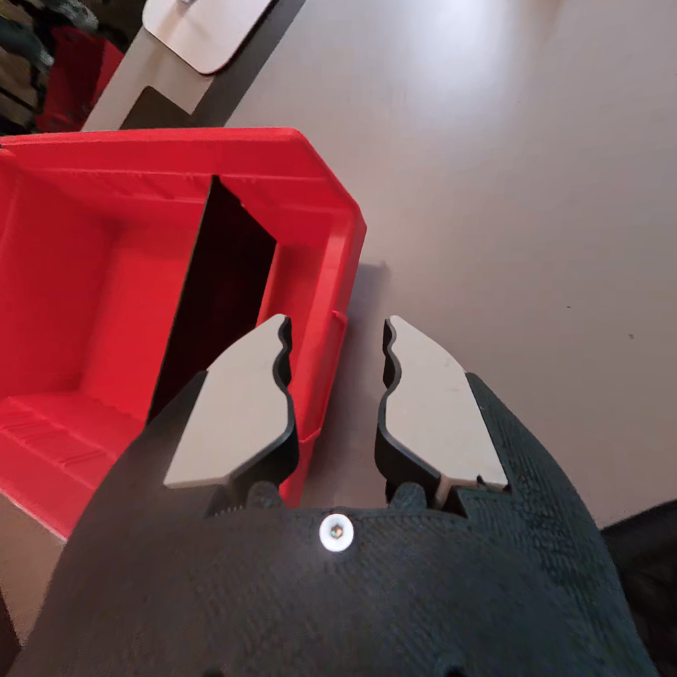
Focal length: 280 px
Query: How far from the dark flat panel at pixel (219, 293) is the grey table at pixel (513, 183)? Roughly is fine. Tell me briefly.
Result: Best guess: 8 in.
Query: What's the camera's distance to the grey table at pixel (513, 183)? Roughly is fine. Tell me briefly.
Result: 7 in.
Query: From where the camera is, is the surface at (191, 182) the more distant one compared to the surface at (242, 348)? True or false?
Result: True.
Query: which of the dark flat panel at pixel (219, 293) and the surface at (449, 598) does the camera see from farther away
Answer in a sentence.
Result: That's the dark flat panel at pixel (219, 293).
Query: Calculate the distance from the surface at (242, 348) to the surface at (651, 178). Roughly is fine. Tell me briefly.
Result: Estimated: 10 in.
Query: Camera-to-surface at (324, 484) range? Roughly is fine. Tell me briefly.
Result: Approximately 8 in.
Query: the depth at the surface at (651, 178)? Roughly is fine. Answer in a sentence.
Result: It's roughly 6 in from the lens.
